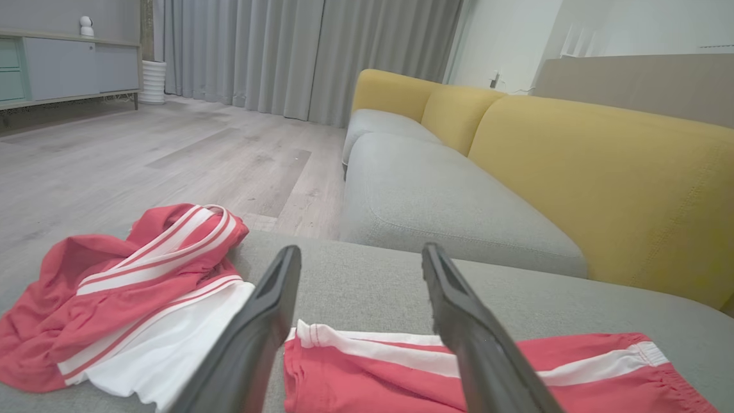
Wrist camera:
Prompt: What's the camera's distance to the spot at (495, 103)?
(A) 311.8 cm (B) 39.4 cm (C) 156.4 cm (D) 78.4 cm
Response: C

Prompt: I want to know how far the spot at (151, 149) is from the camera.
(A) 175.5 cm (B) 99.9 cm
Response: A

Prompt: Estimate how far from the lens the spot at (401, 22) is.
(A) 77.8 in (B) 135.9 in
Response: B

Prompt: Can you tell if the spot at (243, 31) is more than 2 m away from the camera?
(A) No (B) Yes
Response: B

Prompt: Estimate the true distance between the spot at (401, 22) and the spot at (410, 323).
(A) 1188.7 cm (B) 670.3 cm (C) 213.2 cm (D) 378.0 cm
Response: D

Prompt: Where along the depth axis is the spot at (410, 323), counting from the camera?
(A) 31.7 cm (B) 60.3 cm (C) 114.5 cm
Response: A

